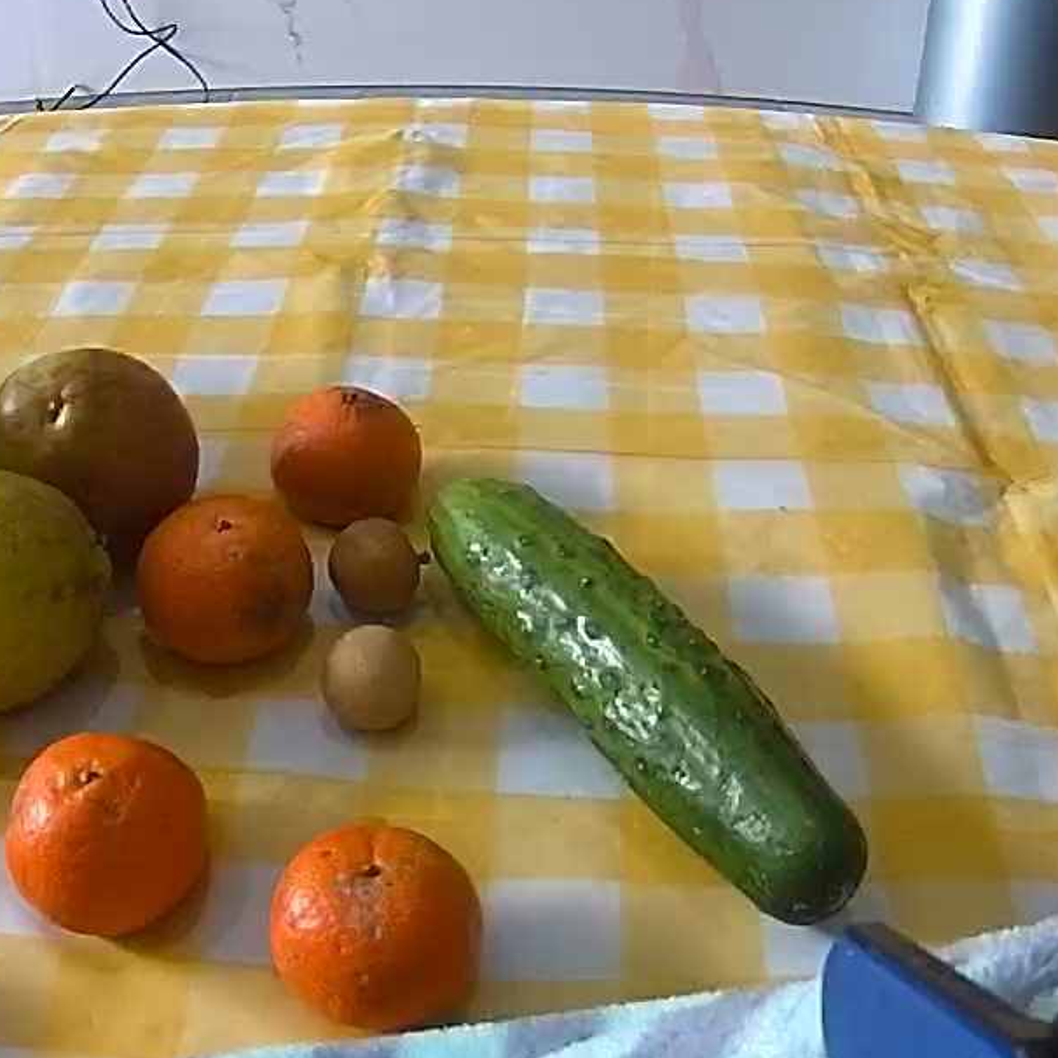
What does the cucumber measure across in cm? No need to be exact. 4 centimetres.
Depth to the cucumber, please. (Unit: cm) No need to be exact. 29 centimetres.
